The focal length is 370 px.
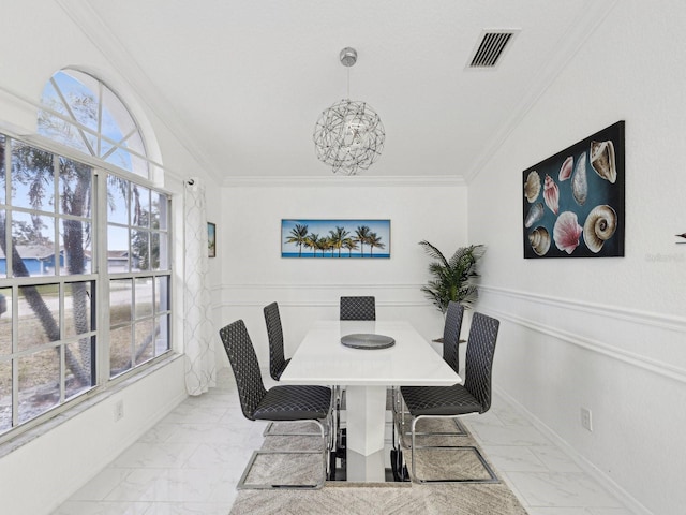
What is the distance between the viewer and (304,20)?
2.14m

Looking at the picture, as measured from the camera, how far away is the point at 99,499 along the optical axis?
199cm

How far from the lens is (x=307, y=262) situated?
15.4 feet

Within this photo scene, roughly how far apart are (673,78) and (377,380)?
6.30 feet

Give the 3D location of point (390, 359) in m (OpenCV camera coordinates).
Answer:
(0.28, 0.60, 2.16)

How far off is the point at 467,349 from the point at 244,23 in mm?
2563

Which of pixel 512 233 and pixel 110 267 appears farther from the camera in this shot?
pixel 512 233

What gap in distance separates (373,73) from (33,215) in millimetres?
2273

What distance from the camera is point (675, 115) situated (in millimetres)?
1627

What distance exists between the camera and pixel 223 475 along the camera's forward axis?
2221mm

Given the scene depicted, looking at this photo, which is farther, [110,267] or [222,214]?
[222,214]

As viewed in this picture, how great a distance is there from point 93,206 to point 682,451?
3.45 metres

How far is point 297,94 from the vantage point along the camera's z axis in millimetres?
2926

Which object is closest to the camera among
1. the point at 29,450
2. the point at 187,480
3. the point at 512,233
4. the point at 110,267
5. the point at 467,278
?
the point at 29,450

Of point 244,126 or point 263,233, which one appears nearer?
point 244,126

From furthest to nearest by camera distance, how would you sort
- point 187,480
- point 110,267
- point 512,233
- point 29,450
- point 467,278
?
point 467,278 → point 512,233 → point 110,267 → point 187,480 → point 29,450

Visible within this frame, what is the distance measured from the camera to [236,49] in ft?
7.88

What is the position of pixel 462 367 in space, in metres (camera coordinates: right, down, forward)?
(1.46, 1.34, 4.47)

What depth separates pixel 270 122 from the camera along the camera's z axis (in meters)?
3.38

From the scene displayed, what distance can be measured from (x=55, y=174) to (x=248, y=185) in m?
2.68

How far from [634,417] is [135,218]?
3494mm

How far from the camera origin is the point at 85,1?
2.01 m

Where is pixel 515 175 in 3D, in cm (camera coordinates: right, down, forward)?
(153, -73, 326)
